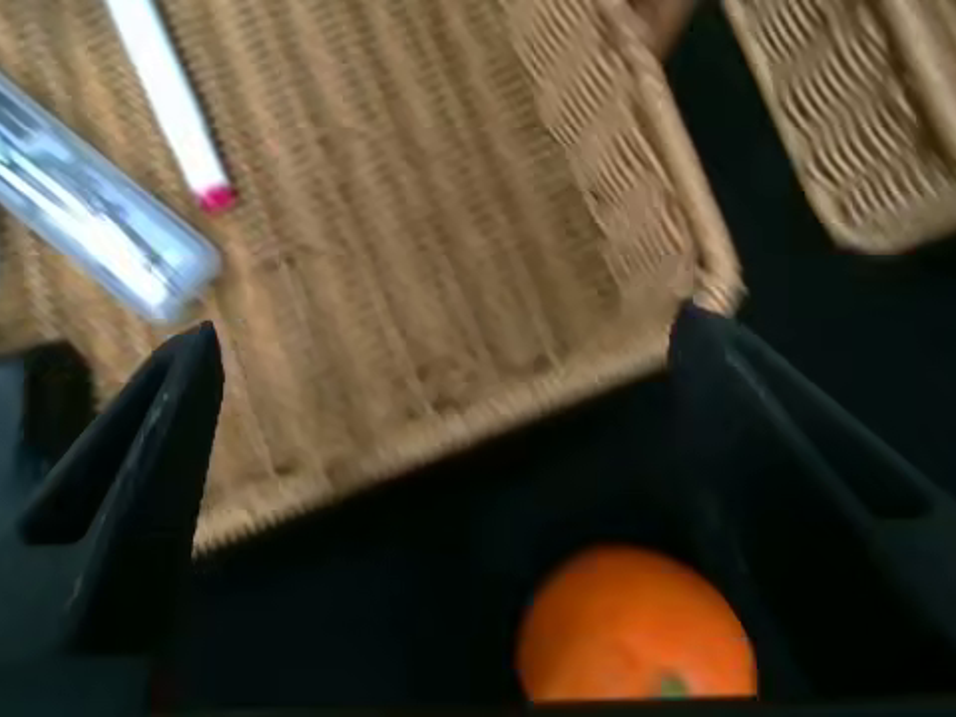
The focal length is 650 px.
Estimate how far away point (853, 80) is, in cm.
23.7
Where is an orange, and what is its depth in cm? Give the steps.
Location: (638, 628)
Edges: (521, 627), (736, 619)
Apparent size = √((736 − 521)² + (627 − 619)²) = 215 px
True size ≈ 6.7 cm
Depth = focal length × true size / apparent size = 650 × 6.7 / 215 = 20.3 cm
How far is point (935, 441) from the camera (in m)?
0.262
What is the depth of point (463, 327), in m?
0.248
